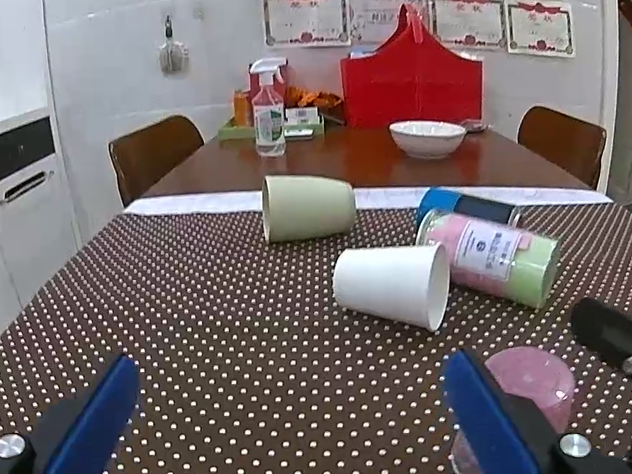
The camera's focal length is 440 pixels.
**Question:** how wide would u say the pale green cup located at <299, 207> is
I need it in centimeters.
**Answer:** Close to 7.3 centimeters.

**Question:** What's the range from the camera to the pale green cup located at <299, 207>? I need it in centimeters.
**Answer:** Roughly 50.4 centimeters from the viewpoint.

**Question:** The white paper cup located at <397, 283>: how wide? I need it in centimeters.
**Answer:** Just about 5.9 centimeters.

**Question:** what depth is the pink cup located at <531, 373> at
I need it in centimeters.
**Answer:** About 20.0 centimeters from the camera.

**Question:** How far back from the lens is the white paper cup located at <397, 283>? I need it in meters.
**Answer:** Somewhere near 0.338 meters.

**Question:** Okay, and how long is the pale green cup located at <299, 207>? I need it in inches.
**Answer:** Looks like 4.4 inches.

